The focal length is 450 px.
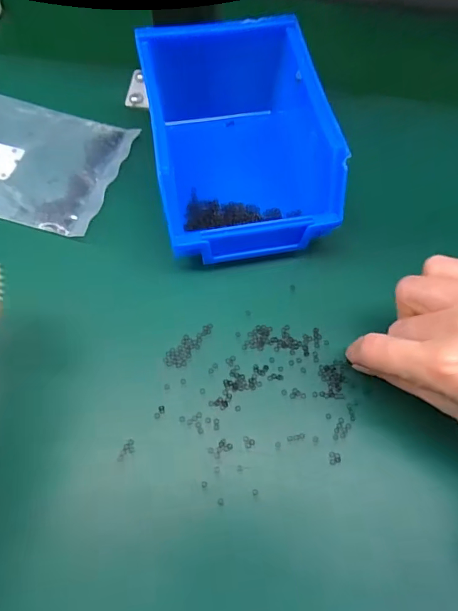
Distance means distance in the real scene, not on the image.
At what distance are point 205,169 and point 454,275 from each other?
0.185 metres

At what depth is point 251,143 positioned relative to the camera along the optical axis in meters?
0.332

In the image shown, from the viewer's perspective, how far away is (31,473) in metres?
0.305

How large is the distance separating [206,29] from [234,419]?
246mm

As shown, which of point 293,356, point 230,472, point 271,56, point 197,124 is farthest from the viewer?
point 197,124

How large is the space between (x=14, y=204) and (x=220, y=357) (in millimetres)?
178

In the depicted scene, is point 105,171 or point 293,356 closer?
point 293,356

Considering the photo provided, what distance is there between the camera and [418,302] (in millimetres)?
225

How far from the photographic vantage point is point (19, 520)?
294 millimetres

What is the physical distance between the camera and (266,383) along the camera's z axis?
266 millimetres

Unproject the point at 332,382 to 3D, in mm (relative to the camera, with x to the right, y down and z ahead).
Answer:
(62, 46, 267)

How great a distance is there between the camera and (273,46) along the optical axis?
301 mm

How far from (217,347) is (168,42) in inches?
7.77

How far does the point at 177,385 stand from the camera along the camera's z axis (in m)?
0.264

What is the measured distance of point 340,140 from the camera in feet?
0.821

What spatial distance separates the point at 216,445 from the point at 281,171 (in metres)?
0.193

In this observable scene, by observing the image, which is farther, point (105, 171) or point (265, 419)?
point (105, 171)

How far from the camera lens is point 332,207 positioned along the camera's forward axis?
0.268 meters

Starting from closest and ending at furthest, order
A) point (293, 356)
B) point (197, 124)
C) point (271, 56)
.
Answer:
point (293, 356)
point (271, 56)
point (197, 124)

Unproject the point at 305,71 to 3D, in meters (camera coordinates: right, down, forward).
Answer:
(0.047, -0.145, 0.276)

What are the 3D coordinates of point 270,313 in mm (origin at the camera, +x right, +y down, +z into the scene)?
(26, 5, 285)

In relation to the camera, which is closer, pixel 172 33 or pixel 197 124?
pixel 172 33
